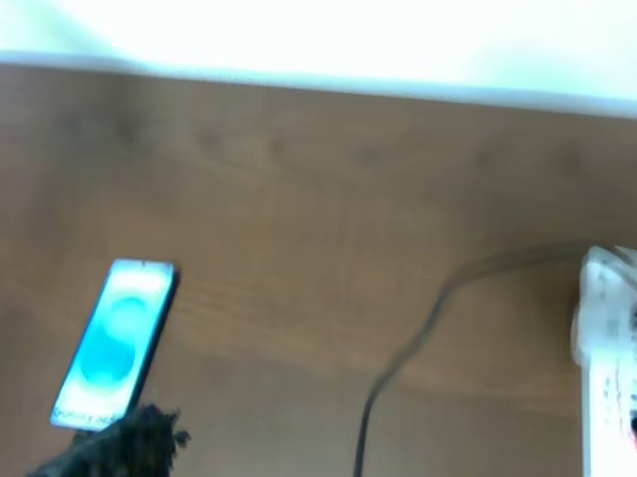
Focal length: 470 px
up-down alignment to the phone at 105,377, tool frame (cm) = down: 21.2
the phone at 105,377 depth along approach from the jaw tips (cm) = 27.8
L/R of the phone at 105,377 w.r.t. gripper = left
